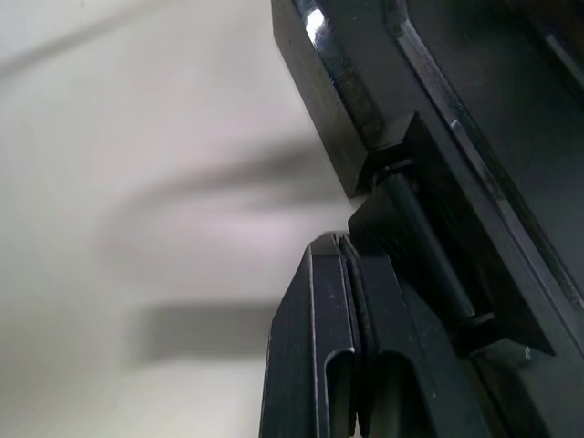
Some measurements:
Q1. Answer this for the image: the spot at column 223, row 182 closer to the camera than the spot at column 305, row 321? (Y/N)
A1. N

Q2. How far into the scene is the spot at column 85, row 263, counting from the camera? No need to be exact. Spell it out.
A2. ninety-nine millimetres

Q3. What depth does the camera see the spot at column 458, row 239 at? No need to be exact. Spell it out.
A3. seventy-two millimetres

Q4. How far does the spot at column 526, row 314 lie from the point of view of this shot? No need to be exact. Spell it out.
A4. sixty-four millimetres

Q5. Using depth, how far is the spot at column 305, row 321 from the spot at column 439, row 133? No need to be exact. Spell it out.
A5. forty-seven millimetres

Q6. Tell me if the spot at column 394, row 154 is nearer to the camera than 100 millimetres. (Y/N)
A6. Y

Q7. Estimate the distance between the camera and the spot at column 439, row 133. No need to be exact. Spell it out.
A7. seventy-four millimetres

